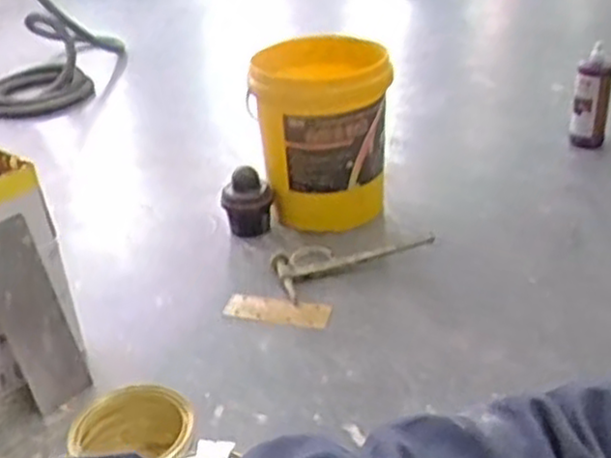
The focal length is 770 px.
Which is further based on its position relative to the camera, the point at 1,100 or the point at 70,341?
the point at 1,100

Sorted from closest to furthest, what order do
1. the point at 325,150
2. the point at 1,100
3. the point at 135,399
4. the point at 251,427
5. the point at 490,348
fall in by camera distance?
the point at 135,399
the point at 251,427
the point at 490,348
the point at 325,150
the point at 1,100

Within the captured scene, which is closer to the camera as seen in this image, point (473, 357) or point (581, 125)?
point (473, 357)

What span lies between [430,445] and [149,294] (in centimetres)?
123.2

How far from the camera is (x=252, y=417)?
3.892 feet

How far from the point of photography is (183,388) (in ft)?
4.122

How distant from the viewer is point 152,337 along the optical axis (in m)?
1.343

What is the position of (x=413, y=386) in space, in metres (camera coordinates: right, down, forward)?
(0.166, 0.243, 1.192)

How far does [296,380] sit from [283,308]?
0.593 feet

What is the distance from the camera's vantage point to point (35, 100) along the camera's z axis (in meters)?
2.632

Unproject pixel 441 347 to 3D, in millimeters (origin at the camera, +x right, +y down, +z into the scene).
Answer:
(228, 200, 1303)

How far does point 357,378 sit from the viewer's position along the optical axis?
1261mm

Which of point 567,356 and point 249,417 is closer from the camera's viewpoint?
point 249,417

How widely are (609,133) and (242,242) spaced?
2.818ft

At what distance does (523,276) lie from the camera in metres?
1.428

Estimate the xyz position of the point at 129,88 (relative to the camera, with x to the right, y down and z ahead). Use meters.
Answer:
(-0.652, -0.520, 2.806)

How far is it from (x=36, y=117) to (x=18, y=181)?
1.630 meters

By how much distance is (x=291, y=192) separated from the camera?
1649 millimetres

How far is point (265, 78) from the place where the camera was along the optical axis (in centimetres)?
151.6

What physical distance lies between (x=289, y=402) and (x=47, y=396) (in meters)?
0.402

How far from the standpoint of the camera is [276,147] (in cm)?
162.6

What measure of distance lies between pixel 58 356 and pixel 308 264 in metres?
0.508

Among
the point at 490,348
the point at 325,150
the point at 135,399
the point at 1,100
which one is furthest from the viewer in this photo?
the point at 1,100
